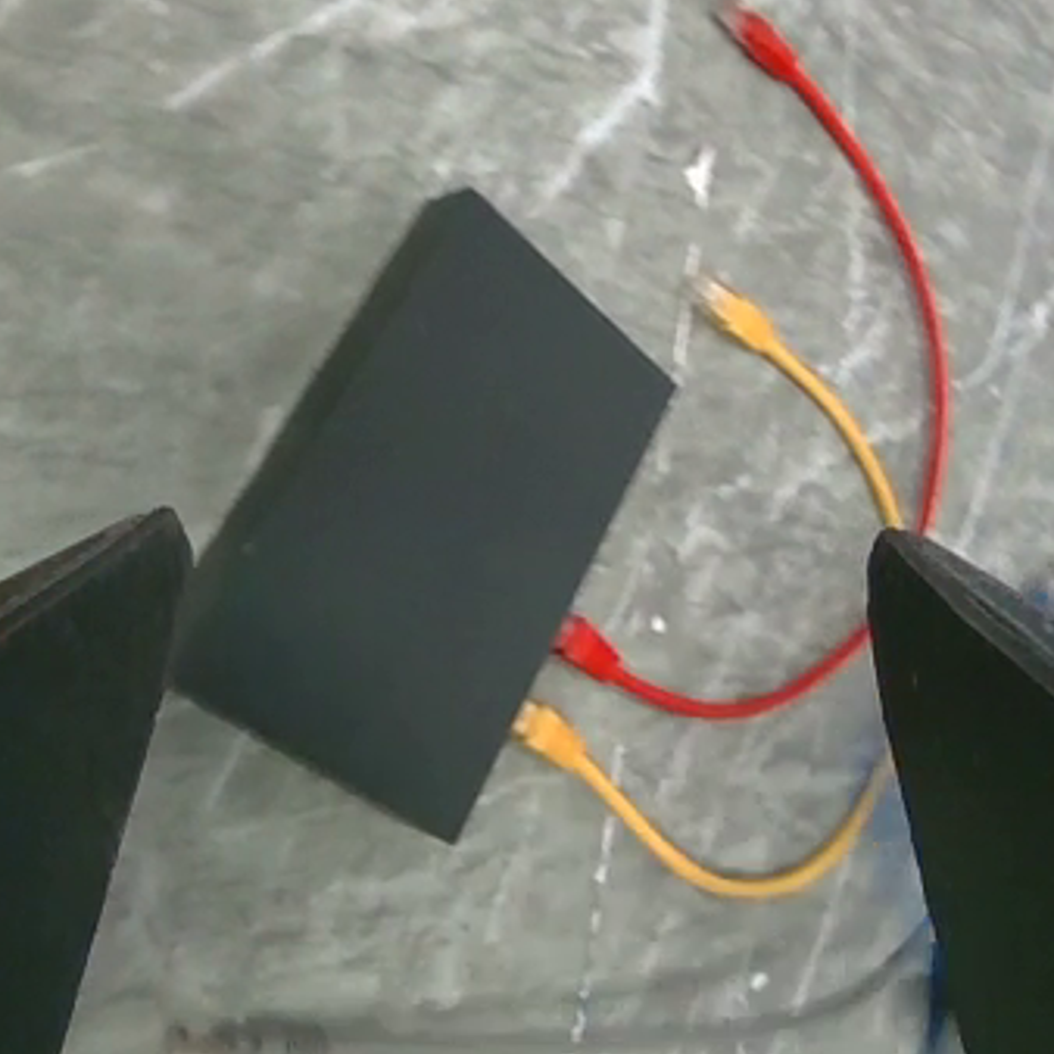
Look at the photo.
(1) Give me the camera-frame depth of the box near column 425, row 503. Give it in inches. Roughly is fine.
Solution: Roughly 13in.
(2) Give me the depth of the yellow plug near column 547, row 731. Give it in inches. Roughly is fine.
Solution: Roughly 14in.
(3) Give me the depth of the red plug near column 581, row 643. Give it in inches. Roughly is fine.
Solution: Roughly 15in.
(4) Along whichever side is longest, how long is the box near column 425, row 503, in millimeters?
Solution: It's about 158mm long.
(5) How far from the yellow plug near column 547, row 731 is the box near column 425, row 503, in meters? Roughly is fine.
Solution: That's roughly 0.08m.
